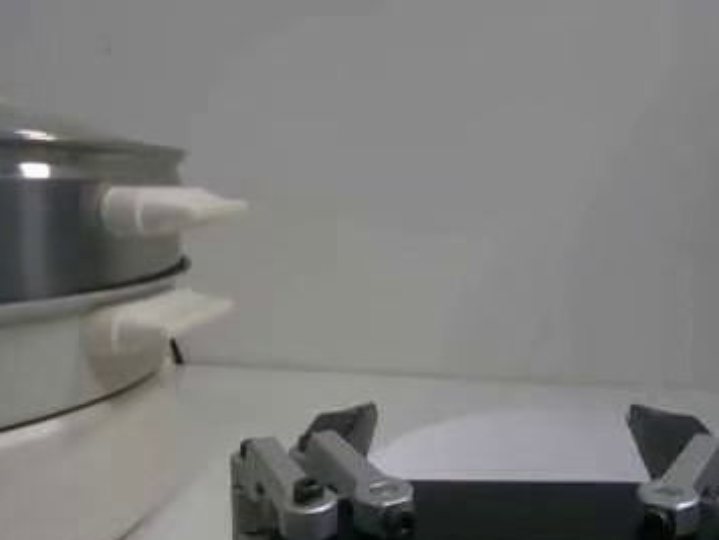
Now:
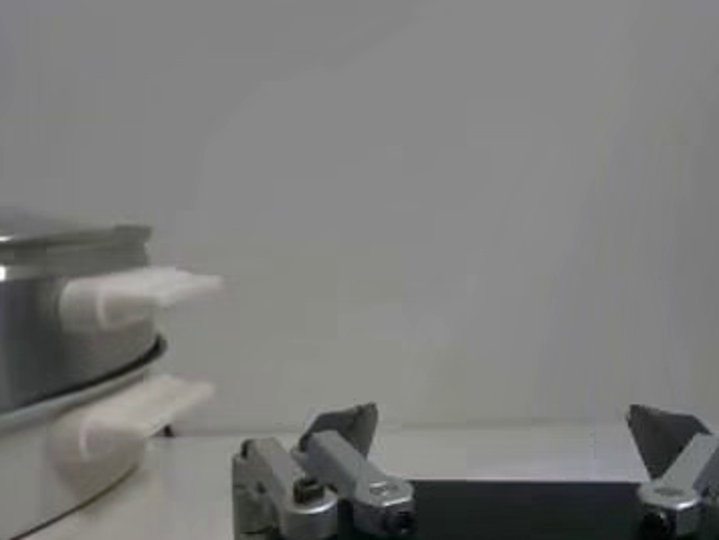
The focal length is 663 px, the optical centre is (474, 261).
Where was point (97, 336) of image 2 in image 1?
[133, 241]
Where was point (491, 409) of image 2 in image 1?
[489, 365]
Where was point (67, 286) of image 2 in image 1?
[110, 190]
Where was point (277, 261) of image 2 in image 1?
[294, 204]
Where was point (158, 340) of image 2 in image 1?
[183, 258]
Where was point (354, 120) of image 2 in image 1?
[380, 72]
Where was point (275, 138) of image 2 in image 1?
[302, 83]
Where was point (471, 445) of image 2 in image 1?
[467, 396]
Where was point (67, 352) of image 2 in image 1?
[104, 253]
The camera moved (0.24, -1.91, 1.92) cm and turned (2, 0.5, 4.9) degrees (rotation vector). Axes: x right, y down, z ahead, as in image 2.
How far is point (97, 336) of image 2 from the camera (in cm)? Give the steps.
Same point in image 1: (133, 241)
Lens distortion: small
Corrected for the turn = (133, 241) rotated by (-2, -0.5, -4.9) degrees = (126, 294)
Disparity in y = 294 - 336 = -42 px
Pixels from centre = 294 - 261 = 33 px
Depth = (focal length × move down - pixels from centre × move ahead) / disparity = (663 × (-1.91) - 33 × 1.92) / (-42) = (-1266.33 - 63.36) / (-42) = -1329.69 / (-42) = 31.7 cm
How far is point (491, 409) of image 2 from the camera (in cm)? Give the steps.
Same point in image 1: (489, 365)
Lens distortion: small
Corrected for the turn = (489, 365) rotated by (-2, -0.5, -4.9) degrees = (493, 387)
Disparity in y = 387 - 409 = -22 px
Pixels from centre = 387 - 261 = 126 px
Depth = (focal length × move down - pixels from centre × move ahead) / disparity = (663 × (-1.91) - 126 × 1.92) / (-22) = (-1266.33 - 241.92) / (-22) = -1508.25 / (-22) = 68.6 cm
